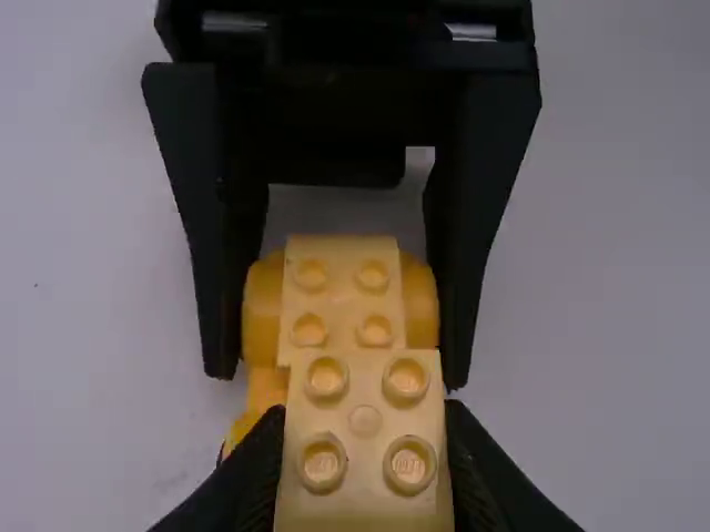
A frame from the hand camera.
Q: What's the depth of the pale yellow studded block at (365, 438) in this frame?
A: roughly 3.3 inches
Q: Tell me the distance from the viewpoint to the spot at (402, 289).
A: roughly 4.5 inches
Q: Range to the spot at (37, 479)?
A: roughly 4.7 inches
